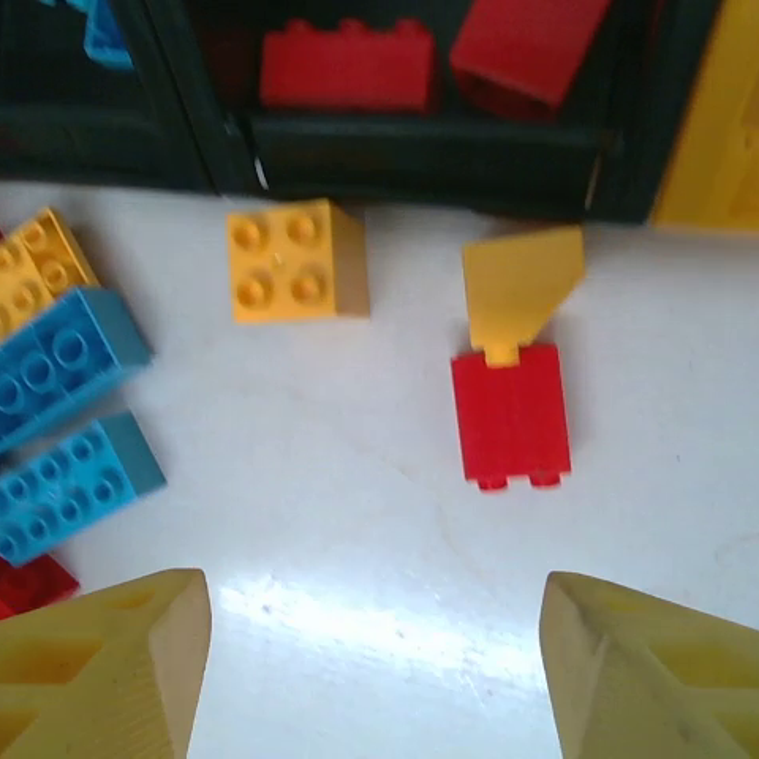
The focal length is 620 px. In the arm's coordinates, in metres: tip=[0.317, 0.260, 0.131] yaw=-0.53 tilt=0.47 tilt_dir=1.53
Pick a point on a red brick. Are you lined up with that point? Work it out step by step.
Red brick: at (511, 415)
Going straight down, the gripper lands at: (456, 463)
Offset right in the picture ≈ 0.019 m
Offset up in the picture ≈ 0.018 m
Picture right, in the arm's axes = (cos(yaw), sin(yaw)) = (cos(-0.53), sin(-0.53)) = (0.863, -0.506)
Picture up, in the arm's axes = (-sin(yaw), cos(yaw)) = (0.506, 0.863)
Move = offset right · picture right + offset up · picture up = 0.019 · (0.863, -0.506) + 0.018 · (0.506, 0.863) = (0.026, 0.006) m
New position = tip + move = (0.317, 0.260) + (0.026, 0.006) = (0.343, 0.266) m
Distance to move = √(0.026² + 0.006²) = 0.027 m
Lined up (within 0.02 m)? 0.027 ≥ 0.02, so no
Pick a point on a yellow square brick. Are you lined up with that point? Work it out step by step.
Yellow square brick: at (294, 261)
Going straight down, the gripper lands at: (456, 463)
Offset right in the picture ≈ -0.041 m
Offset up in the picture ≈ 0.062 m
Picture right, in the arm's axes = (cos(yaw), sin(yaw)) = (cos(-0.53), sin(-0.53)) = (0.863, -0.506)
Picture up, in the arm's axes = (-sin(yaw), cos(yaw)) = (0.506, 0.863)
Move = offset right · picture right + offset up · picture up = -0.041 · (0.863, -0.506) + 0.062 · (0.506, 0.863) = (-0.004, 0.074) m
New position = tip + move = (0.317, 0.260) + (-0.004, 0.074) = (0.313, 0.334) m
Distance to move = √((-0.004)² + 0.074²) = 0.074 m
Lined up (within 0.02 m)? 0.074 ≥ 0.02, so no
